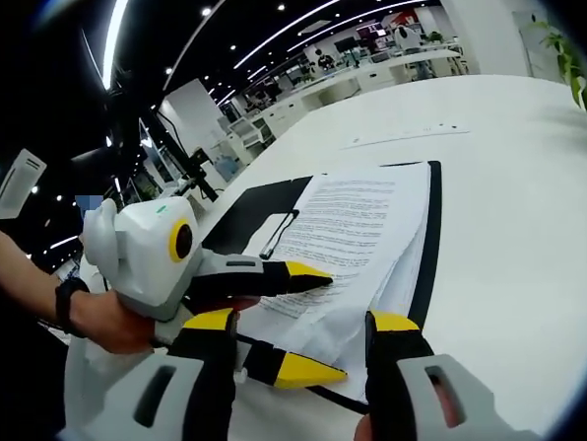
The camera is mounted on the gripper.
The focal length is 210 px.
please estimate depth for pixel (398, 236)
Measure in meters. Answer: It's about 0.196 meters away.
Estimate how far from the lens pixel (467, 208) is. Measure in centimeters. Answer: Close to 17.3 centimeters.
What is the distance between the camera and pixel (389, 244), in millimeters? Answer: I'd say 195 millimeters.
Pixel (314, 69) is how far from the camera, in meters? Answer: 4.332 meters, roughly.
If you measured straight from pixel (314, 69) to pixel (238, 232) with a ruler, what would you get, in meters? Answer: Around 5.576 meters, point to point.
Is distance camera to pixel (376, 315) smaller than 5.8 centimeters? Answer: No.
